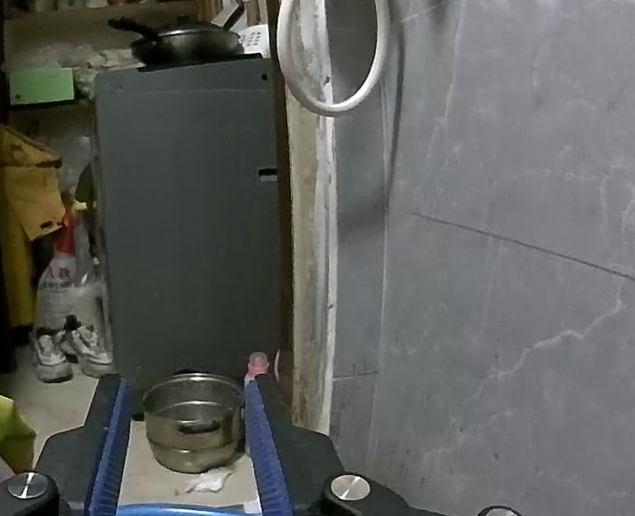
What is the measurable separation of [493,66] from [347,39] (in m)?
0.304

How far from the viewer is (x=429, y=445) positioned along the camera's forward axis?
748 mm

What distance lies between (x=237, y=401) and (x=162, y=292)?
0.302 meters

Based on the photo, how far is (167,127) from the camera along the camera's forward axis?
3.491 ft

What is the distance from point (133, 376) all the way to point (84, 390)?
305 mm

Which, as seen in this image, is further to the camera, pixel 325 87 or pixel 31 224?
pixel 31 224

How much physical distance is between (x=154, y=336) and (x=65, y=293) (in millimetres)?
565

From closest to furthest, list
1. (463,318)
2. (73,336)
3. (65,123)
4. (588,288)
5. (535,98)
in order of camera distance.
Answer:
(588,288) < (535,98) < (463,318) < (73,336) < (65,123)

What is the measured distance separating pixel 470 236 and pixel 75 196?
4.741 ft

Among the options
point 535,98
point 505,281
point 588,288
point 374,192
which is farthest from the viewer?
point 374,192

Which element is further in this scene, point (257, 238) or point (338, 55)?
point (257, 238)

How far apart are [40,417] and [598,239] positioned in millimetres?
1288

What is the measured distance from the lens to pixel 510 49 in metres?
0.517

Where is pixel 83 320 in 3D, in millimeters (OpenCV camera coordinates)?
(-740, 205, 1509)

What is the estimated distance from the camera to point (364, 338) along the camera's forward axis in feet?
2.953

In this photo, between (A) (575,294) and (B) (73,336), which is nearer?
(A) (575,294)

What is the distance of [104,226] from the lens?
1.048 metres

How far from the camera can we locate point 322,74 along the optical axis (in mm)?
783

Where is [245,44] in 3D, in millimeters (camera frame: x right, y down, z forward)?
(-182, -606, 1368)

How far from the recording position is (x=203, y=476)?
98.4cm

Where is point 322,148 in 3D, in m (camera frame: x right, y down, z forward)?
(0.012, -0.173, 0.812)

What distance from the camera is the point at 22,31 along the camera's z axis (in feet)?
5.268

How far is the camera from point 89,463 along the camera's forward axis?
0.253 ft
